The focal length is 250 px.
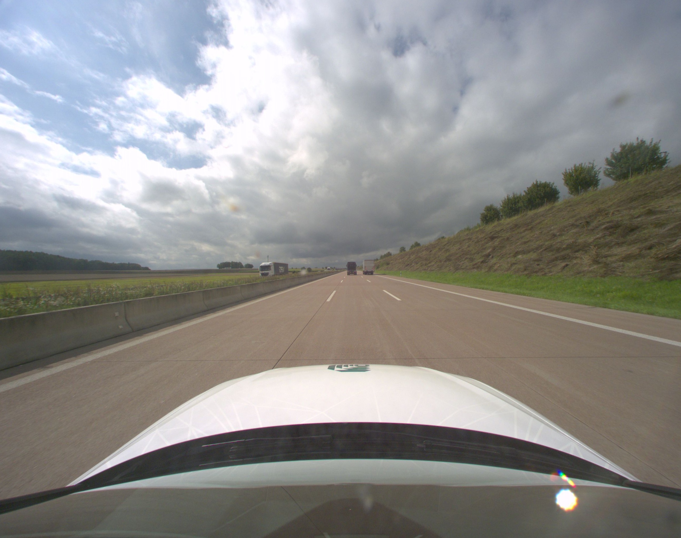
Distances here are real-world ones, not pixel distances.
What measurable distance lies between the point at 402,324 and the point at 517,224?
3599 cm

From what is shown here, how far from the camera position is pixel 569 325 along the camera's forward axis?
21.0 feet

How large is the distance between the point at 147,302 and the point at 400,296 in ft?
35.5

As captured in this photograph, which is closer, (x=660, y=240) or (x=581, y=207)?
(x=660, y=240)

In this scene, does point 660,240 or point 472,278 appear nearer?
point 660,240

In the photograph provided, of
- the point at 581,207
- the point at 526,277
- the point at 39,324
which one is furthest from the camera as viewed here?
the point at 581,207

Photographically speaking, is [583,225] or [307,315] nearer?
[307,315]

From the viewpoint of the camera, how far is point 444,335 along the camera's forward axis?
5705mm

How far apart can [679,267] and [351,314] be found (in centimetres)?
1509

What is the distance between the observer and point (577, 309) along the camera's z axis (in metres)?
8.79

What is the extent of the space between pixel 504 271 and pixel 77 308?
2804 cm

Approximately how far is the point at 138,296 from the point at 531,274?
2406 cm

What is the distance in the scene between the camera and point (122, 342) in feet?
18.4

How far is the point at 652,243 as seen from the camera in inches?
544

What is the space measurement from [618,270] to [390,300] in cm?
1290

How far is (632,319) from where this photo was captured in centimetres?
710

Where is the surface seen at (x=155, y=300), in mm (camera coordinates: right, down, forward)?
(-5750, 997, 7716)

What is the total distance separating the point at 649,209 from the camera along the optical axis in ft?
55.8

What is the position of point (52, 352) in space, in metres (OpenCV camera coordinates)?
(-5.59, 1.61, 4.85)

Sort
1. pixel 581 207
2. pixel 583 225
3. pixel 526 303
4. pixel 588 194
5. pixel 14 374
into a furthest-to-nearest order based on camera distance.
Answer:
pixel 588 194
pixel 581 207
pixel 583 225
pixel 526 303
pixel 14 374

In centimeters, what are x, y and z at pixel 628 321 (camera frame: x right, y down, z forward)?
(757, 143, 681)

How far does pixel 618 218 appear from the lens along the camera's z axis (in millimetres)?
18614

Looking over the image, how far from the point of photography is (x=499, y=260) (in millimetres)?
27244
